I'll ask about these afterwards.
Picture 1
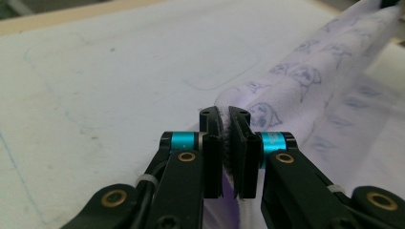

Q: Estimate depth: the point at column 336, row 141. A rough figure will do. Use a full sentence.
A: The point at column 336, row 141 is at a depth of 10 in.
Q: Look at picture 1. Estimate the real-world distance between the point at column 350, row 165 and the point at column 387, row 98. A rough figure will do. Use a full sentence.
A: The 3D distance between the point at column 350, row 165 and the point at column 387, row 98 comes to 7 in.
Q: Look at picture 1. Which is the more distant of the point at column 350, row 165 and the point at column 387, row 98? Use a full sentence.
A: Looking at the point at column 350, row 165 and the point at column 387, row 98, the one further back is the point at column 387, row 98.
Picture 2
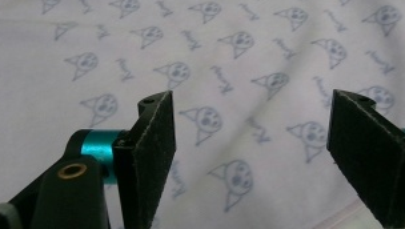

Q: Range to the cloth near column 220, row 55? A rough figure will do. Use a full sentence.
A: The estimated depth of the cloth near column 220, row 55 from the camera is 9 in.
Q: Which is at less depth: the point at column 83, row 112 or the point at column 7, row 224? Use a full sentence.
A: Of the point at column 83, row 112 and the point at column 7, row 224, nearest the camera position is the point at column 7, row 224.
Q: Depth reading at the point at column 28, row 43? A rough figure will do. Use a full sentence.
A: The distance between the lens and the point at column 28, row 43 is 11 in.
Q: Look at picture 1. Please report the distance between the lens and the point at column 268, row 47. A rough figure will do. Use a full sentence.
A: The z-distance from the camera to the point at column 268, row 47 is 14 in.
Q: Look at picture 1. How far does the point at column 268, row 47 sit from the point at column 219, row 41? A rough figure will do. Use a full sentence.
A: A straight line from the point at column 219, row 41 to the point at column 268, row 47 would be 4 in long.
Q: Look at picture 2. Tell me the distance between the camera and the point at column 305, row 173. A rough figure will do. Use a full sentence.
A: The z-distance from the camera to the point at column 305, row 173 is 7 in.
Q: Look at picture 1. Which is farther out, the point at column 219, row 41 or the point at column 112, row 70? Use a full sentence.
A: Of the point at column 219, row 41 and the point at column 112, row 70, the more distant from the viewpoint is the point at column 219, row 41.
